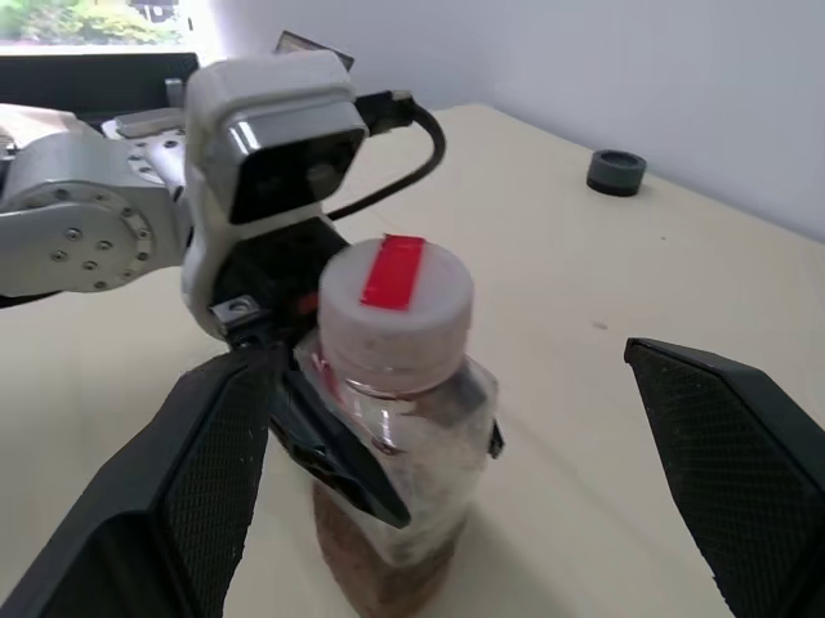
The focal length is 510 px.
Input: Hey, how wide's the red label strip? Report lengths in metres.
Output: Roughly 0.012 metres
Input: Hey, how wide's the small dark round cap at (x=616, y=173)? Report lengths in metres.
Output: Roughly 0.059 metres
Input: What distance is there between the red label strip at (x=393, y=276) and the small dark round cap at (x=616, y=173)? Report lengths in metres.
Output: Roughly 0.546 metres
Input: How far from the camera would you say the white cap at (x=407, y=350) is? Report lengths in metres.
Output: Roughly 0.125 metres
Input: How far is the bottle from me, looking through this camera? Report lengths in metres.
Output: Roughly 0.127 metres
